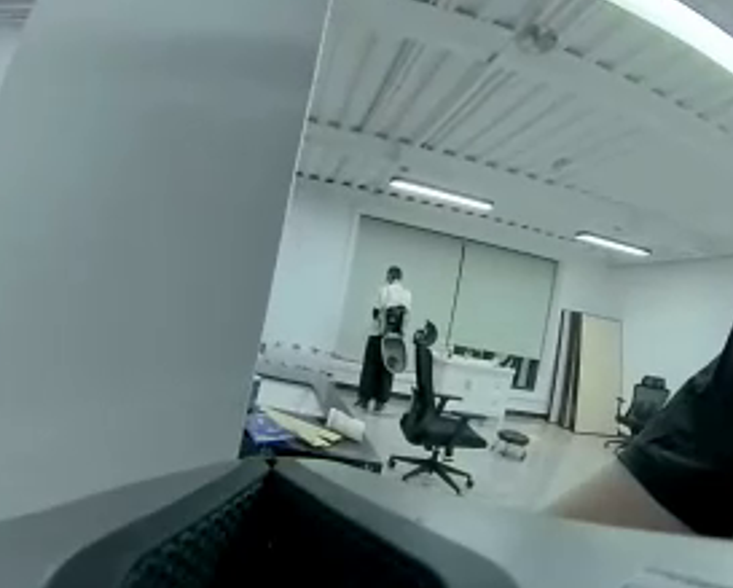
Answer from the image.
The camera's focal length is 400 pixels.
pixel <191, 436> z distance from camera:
23.7 centimetres
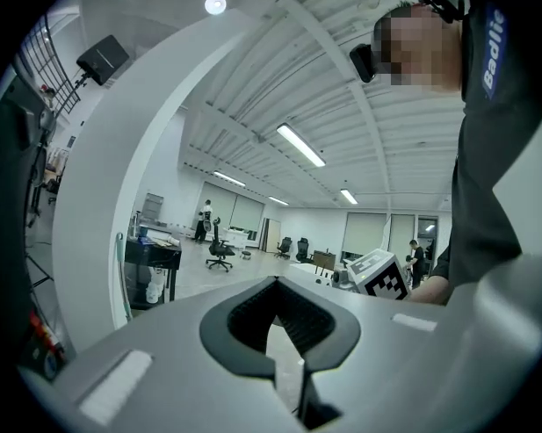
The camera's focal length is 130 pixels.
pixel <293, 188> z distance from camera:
458.6 centimetres
